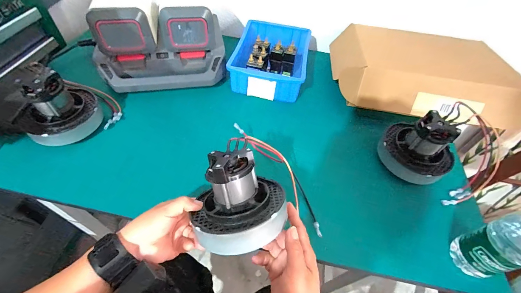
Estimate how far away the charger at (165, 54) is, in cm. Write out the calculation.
Edges: (93, 52), (225, 47)
True size ≈ 28.9 cm
Apparent size = √((225 − 93)² + (52 − 47)²) = 132 px
Focal length ≈ 240 px
Depth = focal length × true size ÷ apparent size = 240 × 28.9 ÷ 132 = 52.5 cm
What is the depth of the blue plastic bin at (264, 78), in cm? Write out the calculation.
Edges: (227, 61), (306, 75)
True size ≈ 20.7 cm
Apparent size = √((306 − 227)² + (75 − 61)²) = 80 px
Depth = focal length × true size ÷ apparent size = 240 × 20.7 ÷ 80 = 62.1 cm
